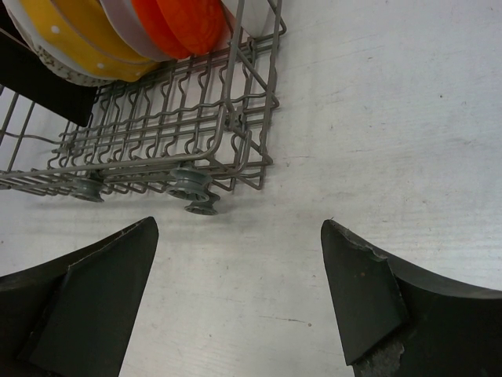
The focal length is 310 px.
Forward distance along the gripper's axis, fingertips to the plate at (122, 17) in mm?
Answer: approx. 241mm
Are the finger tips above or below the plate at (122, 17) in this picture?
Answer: below
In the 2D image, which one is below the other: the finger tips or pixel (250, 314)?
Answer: pixel (250, 314)
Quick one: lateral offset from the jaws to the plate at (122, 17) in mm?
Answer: 122mm left
